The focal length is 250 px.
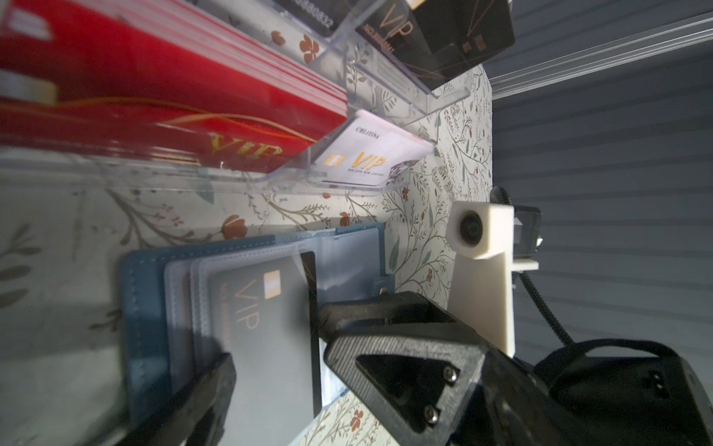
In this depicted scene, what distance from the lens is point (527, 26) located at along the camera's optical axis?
0.496 meters

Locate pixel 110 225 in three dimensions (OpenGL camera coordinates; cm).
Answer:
(-8.1, -0.1, -8.2)

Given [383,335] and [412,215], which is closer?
[383,335]

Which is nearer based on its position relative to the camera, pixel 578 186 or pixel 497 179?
pixel 578 186

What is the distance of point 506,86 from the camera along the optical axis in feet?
2.144

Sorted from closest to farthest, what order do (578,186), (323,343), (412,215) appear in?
(323,343)
(412,215)
(578,186)

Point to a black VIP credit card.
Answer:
(266, 328)

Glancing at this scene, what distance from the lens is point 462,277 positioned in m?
0.171

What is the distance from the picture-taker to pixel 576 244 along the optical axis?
57.2 cm

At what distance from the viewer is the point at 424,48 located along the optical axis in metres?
0.128

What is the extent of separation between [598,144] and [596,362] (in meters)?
0.596

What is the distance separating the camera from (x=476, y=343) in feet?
0.412

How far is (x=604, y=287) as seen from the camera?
541 millimetres

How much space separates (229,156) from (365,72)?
0.233ft

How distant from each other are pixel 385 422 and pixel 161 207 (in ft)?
0.439

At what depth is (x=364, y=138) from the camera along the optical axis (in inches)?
4.75

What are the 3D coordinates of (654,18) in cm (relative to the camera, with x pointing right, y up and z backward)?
(55.7, 35.8, -46.8)

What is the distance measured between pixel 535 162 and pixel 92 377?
2.568 ft
